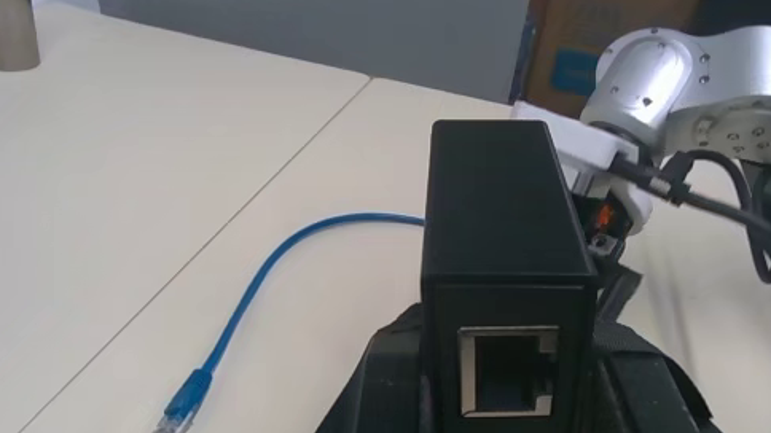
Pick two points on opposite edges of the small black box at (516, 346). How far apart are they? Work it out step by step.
Actual size ≈ 2.0 cm
Endpoints: (422, 346), (590, 346)
Size in pixels = 590 − 422 = 168 px
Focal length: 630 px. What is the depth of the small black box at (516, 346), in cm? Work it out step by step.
Distance = focal length × actual size / size in pixels = 630 × 2.0 / 168 = 7.5 cm
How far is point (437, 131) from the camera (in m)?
0.108
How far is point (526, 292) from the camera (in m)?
0.069
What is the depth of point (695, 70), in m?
0.319
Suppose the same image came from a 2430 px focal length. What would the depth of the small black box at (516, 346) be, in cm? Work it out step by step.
Distance = focal length × actual size / size in pixels = 2430 × 2.0 / 168 = 28.9 cm
